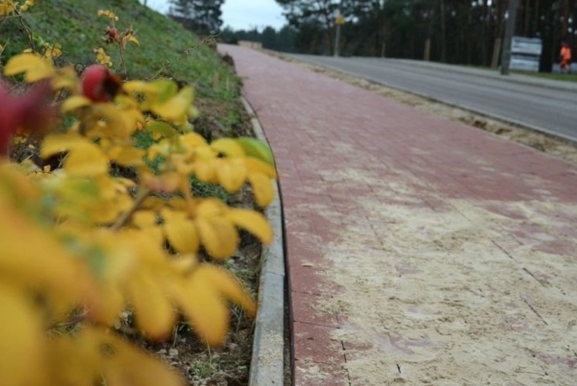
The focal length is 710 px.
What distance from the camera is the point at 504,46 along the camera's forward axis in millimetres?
28372

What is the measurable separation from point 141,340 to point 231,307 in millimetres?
651

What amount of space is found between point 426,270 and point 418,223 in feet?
3.55

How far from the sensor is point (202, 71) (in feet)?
44.3

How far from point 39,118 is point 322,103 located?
43.7 feet

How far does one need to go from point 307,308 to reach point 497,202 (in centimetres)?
318

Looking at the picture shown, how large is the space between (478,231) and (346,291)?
1709mm

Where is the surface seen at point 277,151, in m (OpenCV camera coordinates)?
(-0.13, -0.46, 7.97)

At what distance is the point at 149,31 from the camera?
16023 millimetres

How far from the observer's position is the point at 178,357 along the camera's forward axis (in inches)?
124

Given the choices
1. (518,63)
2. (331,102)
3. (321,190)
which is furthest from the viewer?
(518,63)

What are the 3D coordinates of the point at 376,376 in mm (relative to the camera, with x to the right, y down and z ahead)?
(360, 751, 2871)

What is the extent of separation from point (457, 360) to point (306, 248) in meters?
1.63

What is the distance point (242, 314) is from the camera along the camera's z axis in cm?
363

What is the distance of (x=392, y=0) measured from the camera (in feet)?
218

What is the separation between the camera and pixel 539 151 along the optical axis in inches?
362

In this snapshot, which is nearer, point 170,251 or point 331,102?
point 170,251

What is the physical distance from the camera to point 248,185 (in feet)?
20.2

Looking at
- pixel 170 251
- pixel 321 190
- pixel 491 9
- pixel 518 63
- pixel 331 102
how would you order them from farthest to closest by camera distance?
pixel 491 9, pixel 518 63, pixel 331 102, pixel 321 190, pixel 170 251

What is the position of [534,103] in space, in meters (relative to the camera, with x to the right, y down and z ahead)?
(5.84, -2.12, 16.76)

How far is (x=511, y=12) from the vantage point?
2594 cm

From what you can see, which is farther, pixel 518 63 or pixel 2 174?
pixel 518 63
